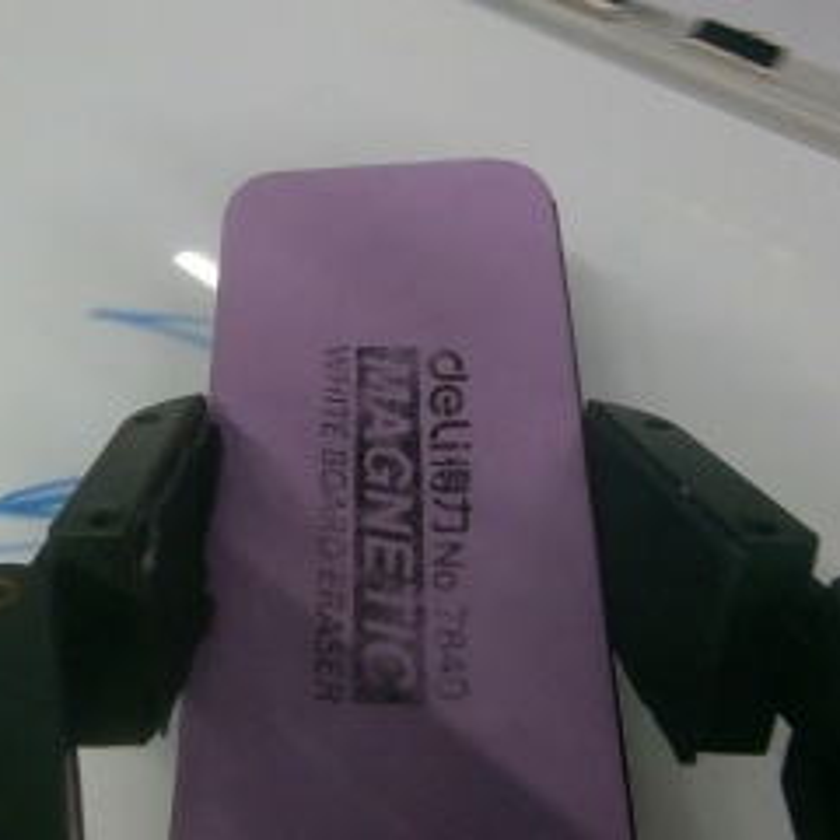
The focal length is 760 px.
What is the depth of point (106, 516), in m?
0.070
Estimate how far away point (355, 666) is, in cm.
8.1
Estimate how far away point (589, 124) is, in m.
0.153
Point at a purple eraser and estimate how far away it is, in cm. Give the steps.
Position in the image: (404, 705)
Opposite edges: (218, 500), (586, 500)
Apparent size = 586 − 218 = 368 px
True size ≈ 4.1 cm
Depth = focal length × true size / apparent size = 760 × 4.1 / 368 = 8.5 cm
